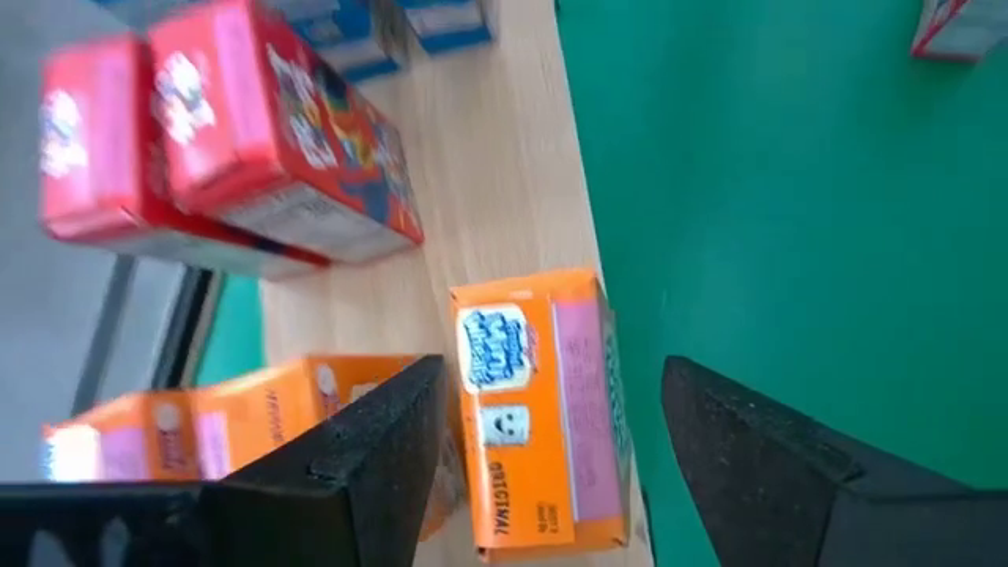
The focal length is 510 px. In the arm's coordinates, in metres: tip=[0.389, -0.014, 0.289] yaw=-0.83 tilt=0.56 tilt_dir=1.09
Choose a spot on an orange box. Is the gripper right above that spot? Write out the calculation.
Orange box: at (536, 400)
Going straight down, the gripper lands at: (567, 378)
Offset right in the picture ≈ -0.008 m
Offset up in the picture ≈ -0.006 m
Picture right, in the arm's axes = (cos(yaw), sin(yaw)) = (cos(-0.83), sin(-0.83)) = (0.675, -0.738)
Picture up, in the arm's axes = (-sin(yaw), cos(yaw)) = (0.738, 0.675)
Move = offset right * picture right + offset up * picture up = -0.008 * (0.675, -0.738) + (-0.006) * (0.738, 0.675) = (-0.010, 0.002) m
Target = tip + move = (0.389, -0.014) + (-0.010, 0.002) = (0.379, -0.012) m
Distance to move = sqrt((-0.010)^2 + 0.002^2) = 0.010 m
Lined up (within 0.02 m)? 0.010 < 0.02, so yes
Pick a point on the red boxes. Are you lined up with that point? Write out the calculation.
Red boxes: at (237, 142)
Going straight down, the gripper lands at: (567, 378)
Offset right in the picture ≈ -0.105 m
Offset up in the picture ≈ 0.075 m
Picture right, in the arm's axes = (cos(yaw), sin(yaw)) = (cos(-0.83), sin(-0.83)) = (0.675, -0.738)
Picture up, in the arm's axes = (-sin(yaw), cos(yaw)) = (0.738, 0.675)
Move = offset right * picture right + offset up * picture up = -0.105 * (0.675, -0.738) + 0.075 * (0.738, 0.675) = (-0.016, 0.128) m
Target = tip + move = (0.389, -0.014) + (-0.016, 0.128) = (0.373, 0.114) m
Distance to move = sqrt((-0.016)^2 + 0.128^2) = 0.129 m
Lined up (within 0.02 m)? 0.129 >= 0.02, so no
